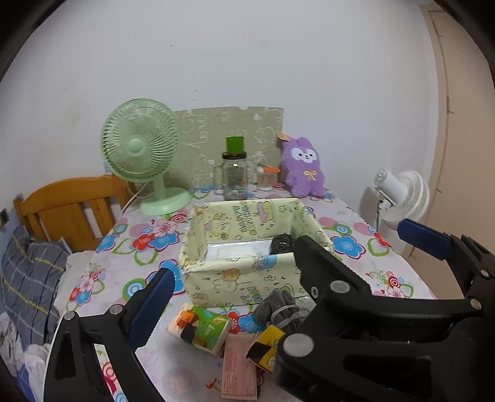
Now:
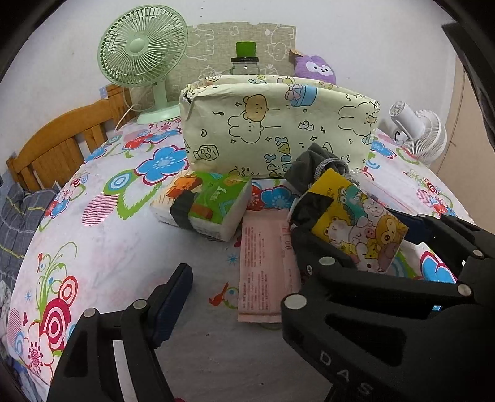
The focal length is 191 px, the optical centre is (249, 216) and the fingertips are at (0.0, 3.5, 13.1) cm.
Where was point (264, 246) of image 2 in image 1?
[236, 360]
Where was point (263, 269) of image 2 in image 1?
[235, 373]
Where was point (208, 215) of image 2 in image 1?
[204, 344]
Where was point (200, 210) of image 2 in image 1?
[199, 341]
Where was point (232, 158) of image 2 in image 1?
[218, 299]
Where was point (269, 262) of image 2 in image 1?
[238, 370]
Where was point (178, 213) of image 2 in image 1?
[185, 339]
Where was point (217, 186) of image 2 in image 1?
[208, 324]
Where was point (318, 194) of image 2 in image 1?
[262, 344]
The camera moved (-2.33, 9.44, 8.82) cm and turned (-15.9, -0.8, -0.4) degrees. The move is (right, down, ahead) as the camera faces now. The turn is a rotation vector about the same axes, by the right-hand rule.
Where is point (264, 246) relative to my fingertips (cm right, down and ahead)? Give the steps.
Match in image 1: (236, 360)
Lens distortion: too large to triangulate
Depth: about 12.8 cm
Right of the camera = (x - centre x) * depth / focal length = (264 - 249) * 12.8 / 191 = 1.0 cm
Down from the camera = (y - centre y) * depth / focal length = (246 - 216) * 12.8 / 191 = 2.0 cm
From the fingertips = (right, down, depth) - fingertips = (1.0, 2.0, 12.8) - (0.0, 3.5, 13.1) = (1.0, -1.5, -0.3) cm
Between the fingers? maybe
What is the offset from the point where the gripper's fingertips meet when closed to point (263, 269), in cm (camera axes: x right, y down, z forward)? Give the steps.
Match in image 1: (235, 373)
Lens distortion: too large to triangulate
Depth: about 11.6 cm
Right of the camera = (x - centre x) * depth / focal length = (263 - 249) * 11.6 / 191 = 0.9 cm
Down from the camera = (y - centre y) * depth / focal length = (269 - 216) * 11.6 / 191 = 3.2 cm
From the fingertips = (right, down, depth) - fingertips = (0.9, 3.2, 11.6) - (0.0, 3.5, 13.1) = (0.9, -0.3, -1.5) cm
Between the fingers? yes
